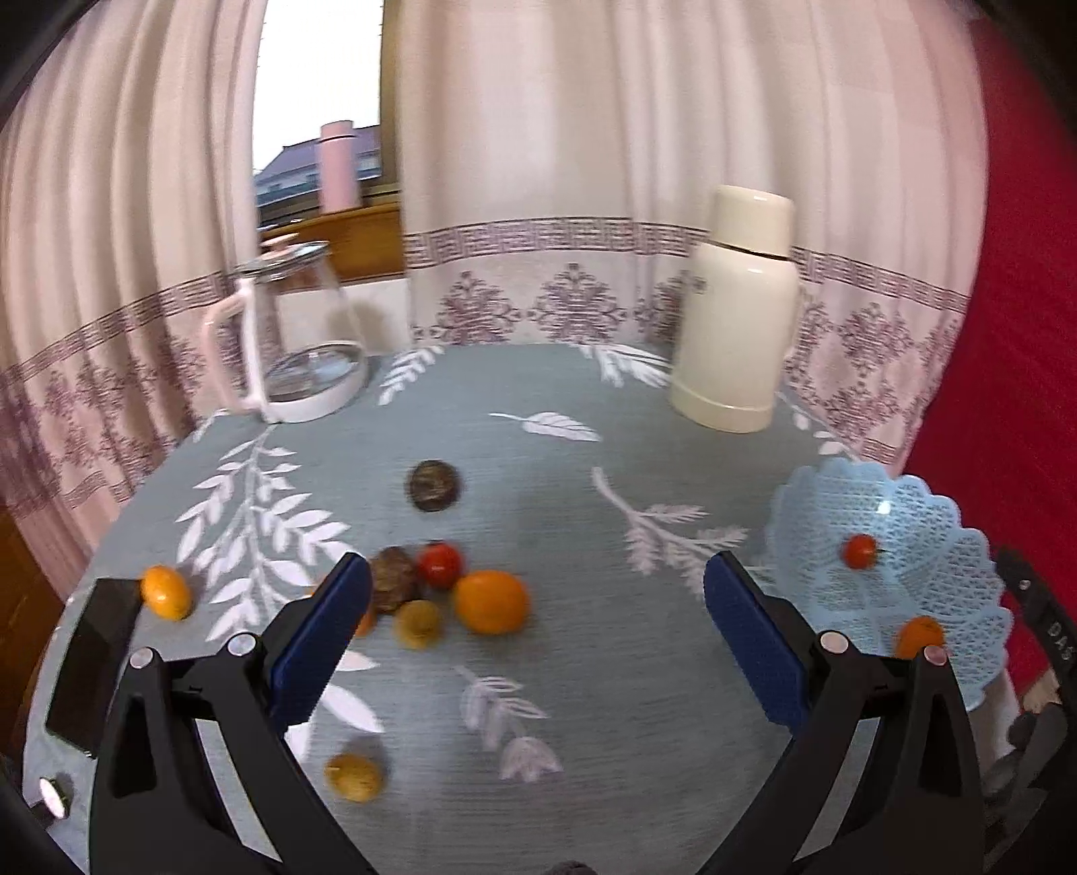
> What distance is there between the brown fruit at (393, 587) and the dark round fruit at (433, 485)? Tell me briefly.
Close to 9.5 centimetres.
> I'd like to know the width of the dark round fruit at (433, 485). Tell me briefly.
I'd say 4.4 centimetres.
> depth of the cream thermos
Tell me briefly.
It's about 34.5 centimetres away.
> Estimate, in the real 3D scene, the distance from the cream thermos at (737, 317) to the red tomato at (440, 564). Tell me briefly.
Around 33.0 centimetres.
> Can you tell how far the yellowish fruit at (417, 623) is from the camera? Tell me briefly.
Estimated at 20.5 centimetres.
